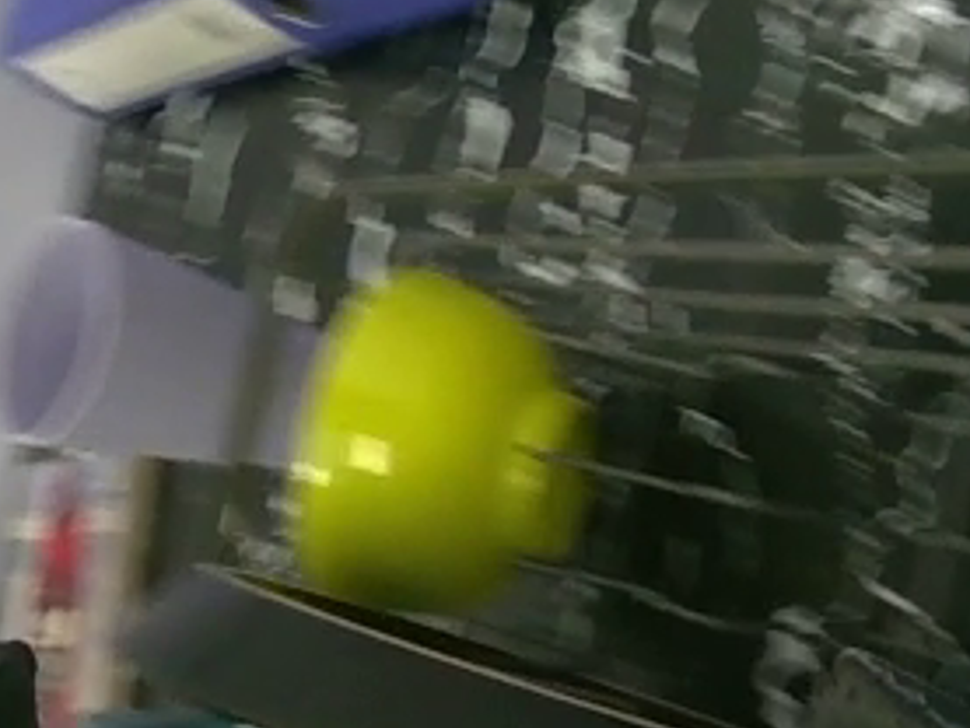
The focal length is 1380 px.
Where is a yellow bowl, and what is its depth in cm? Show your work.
Location: (439, 446)
Edge pixels: (302, 421), (581, 473)
Span in pixels = √((581 - 302)² + (473 - 421)²) = 284 px
Actual span ≈ 8.2 cm
Depth = focal length · actual span / span in pixels = 1380 · 8.2 / 284 = 39.8 cm
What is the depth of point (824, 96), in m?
0.43
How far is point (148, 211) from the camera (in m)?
0.74
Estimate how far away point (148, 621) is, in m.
0.32
